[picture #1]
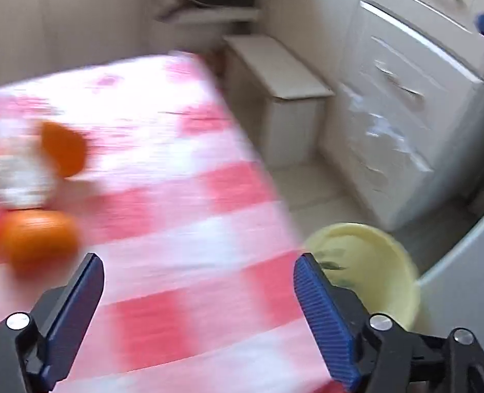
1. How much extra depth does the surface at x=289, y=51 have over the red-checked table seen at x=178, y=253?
0.656 metres.
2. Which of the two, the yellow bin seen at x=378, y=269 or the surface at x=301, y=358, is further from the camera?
The yellow bin seen at x=378, y=269.
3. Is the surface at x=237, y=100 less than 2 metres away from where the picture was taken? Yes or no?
Yes.
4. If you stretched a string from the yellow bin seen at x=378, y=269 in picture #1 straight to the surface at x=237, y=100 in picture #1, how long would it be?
0.774 metres.
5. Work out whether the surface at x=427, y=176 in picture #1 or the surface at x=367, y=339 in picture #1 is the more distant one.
The surface at x=427, y=176 in picture #1.
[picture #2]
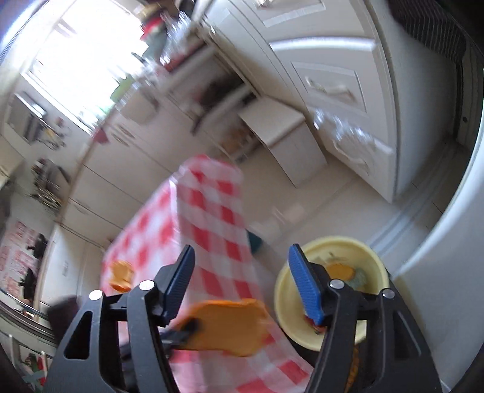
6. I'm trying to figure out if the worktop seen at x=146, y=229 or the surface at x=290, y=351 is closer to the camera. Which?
The surface at x=290, y=351.
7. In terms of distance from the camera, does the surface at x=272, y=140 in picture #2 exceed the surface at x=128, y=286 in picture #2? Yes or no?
Yes.
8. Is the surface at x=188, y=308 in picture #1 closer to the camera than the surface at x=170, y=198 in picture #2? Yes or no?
Yes.
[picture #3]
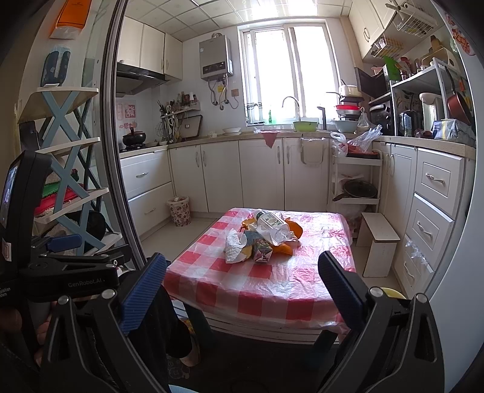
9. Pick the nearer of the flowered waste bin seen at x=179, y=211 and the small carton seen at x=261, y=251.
The small carton.
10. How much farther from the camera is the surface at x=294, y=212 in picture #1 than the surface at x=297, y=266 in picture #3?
0.384 metres.
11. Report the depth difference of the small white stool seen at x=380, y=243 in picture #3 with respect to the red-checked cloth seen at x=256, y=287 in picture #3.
0.363 metres.
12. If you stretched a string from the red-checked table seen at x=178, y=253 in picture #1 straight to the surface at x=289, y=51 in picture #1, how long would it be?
0.846 metres.
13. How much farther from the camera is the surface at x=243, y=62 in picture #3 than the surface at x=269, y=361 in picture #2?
1.443 metres.
